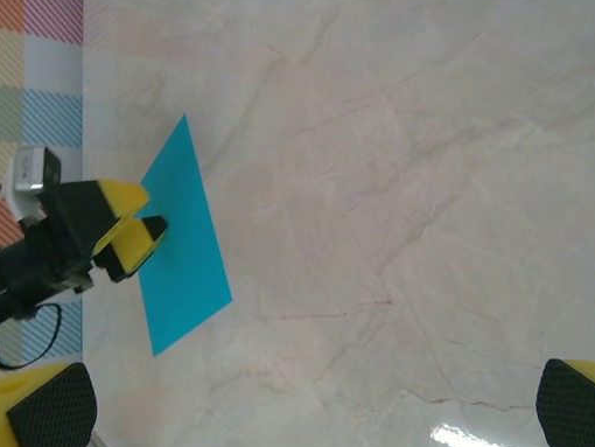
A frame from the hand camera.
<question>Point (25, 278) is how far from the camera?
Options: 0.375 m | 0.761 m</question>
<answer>0.375 m</answer>
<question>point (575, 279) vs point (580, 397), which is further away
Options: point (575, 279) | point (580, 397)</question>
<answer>point (575, 279)</answer>
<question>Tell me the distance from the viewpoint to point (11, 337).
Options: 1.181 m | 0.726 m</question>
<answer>0.726 m</answer>
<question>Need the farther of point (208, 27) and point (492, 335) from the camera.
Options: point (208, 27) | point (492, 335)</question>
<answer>point (208, 27)</answer>
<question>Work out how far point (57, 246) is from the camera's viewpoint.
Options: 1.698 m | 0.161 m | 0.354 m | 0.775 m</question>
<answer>0.354 m</answer>
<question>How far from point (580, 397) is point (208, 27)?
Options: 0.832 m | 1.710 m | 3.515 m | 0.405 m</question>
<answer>0.405 m</answer>
